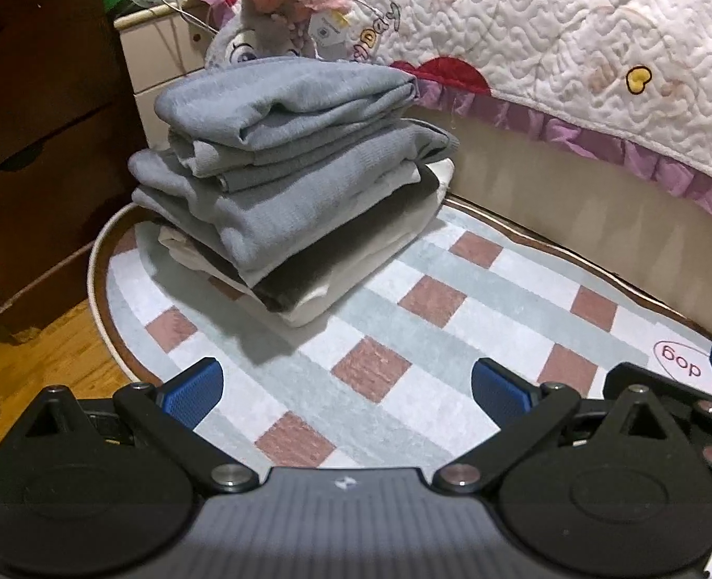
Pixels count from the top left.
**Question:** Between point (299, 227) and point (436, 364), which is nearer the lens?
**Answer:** point (299, 227)

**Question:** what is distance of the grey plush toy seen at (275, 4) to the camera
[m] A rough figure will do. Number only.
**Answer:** 0.49

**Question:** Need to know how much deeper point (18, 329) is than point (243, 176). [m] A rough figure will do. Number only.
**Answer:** 0.13

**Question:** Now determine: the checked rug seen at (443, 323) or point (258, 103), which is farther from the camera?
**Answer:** checked rug seen at (443, 323)

